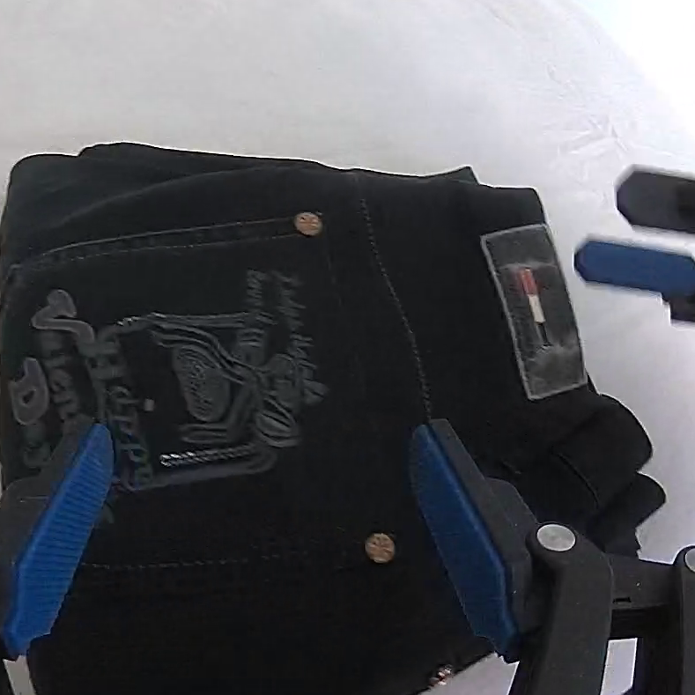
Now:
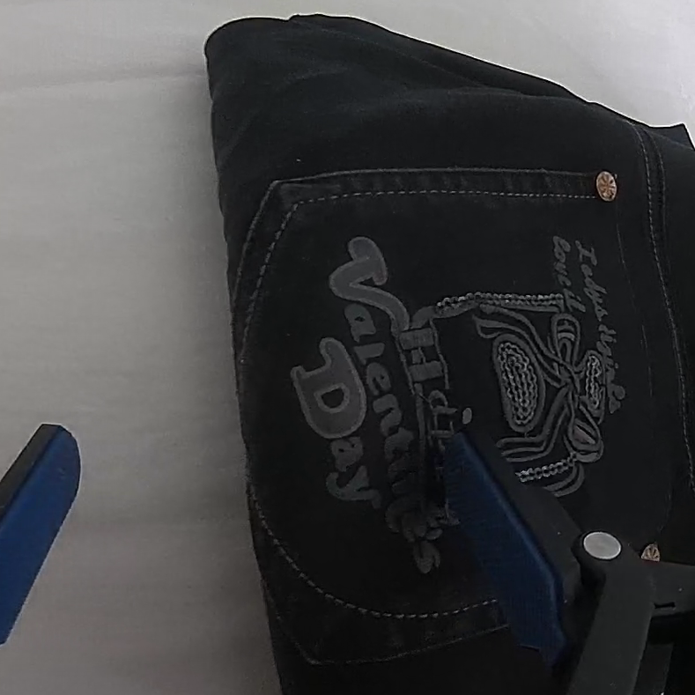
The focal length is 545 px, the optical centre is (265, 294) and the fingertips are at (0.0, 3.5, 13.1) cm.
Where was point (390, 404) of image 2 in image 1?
[69, 397]
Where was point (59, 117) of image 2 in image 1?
out of view
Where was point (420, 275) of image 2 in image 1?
[111, 309]
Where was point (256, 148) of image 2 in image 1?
[10, 245]
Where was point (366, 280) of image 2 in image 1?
[59, 315]
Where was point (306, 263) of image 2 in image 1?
[23, 312]
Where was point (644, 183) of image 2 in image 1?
[360, 216]
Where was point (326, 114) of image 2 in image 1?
[56, 214]
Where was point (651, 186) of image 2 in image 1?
[369, 216]
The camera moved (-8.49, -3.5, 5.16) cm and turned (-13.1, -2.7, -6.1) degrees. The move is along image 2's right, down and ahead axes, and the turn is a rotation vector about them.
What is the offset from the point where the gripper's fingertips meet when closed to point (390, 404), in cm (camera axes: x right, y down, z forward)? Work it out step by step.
Match in image 1: (69, 397)
Lens distortion: small
Without the rotation = (69, 397) rotated by (13.1, 2.7, 6.1) degrees = (97, 251)
Shift in x = 97 - 390 = -293 px
Pixels from centre = 97 - 265 = -168 px
Depth = (focal length * move right - pixels from centre * move ahead) / shift = (545 * (-8.49) - (-168) * 5.16) / (-293) = (-4627.05 - (-866.88)) / (-293) = -3760.17 / (-293) = 12.8 cm
Right of the camera = (x - centre x) * depth / focal length = (390 - 265) * 12.8 / 545 = 2.9 cm
Down from the camera = (y - centre y) * depth / focal length = (404 - 294) * 12.8 / 545 = 2.6 cm
Offset = (right, down, depth) - fingertips = (2.9, 2.6, 12.8) - (0.0, 3.5, 13.1) = (2.9, -0.9, -0.3) cm
Between the fingers? maybe
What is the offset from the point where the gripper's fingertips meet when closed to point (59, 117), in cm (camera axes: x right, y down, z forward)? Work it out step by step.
Match in image 1: out of view, so can't triangulate
Depth by eye ~ 18.3 cm
Right of the camera ~ -7.6 cm
Down from the camera ~ -6.5 cm
Offset = (right, down, depth) - fingertips = (-7.6, -6.5, 18.3) - (0.0, 3.5, 13.1) = (-7.6, -10.0, 5.2) cm
Between the fingers? no
